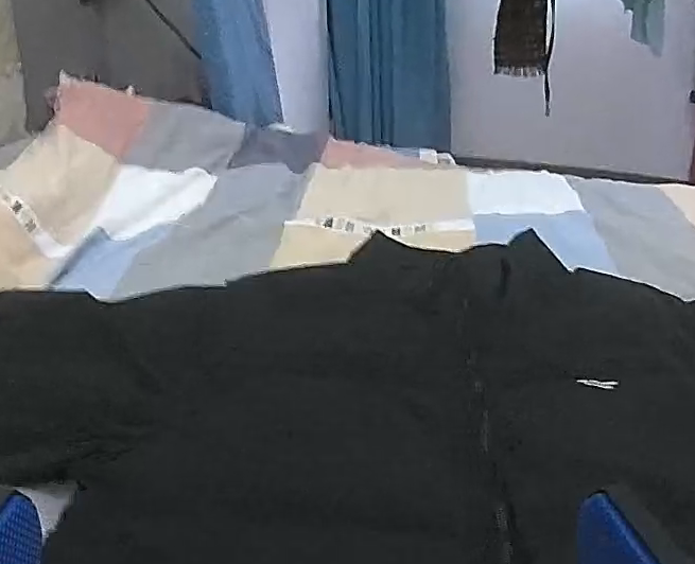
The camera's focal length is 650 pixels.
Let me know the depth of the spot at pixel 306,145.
1.09 metres

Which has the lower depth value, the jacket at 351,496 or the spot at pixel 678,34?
the jacket at 351,496

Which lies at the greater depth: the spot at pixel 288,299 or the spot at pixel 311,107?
the spot at pixel 311,107

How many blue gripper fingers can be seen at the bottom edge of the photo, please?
There are two blue gripper fingers.

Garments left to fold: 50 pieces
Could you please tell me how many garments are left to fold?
50 pieces

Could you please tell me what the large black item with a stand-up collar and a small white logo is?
A black jacket

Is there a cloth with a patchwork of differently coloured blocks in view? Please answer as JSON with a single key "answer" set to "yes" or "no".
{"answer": "yes"}

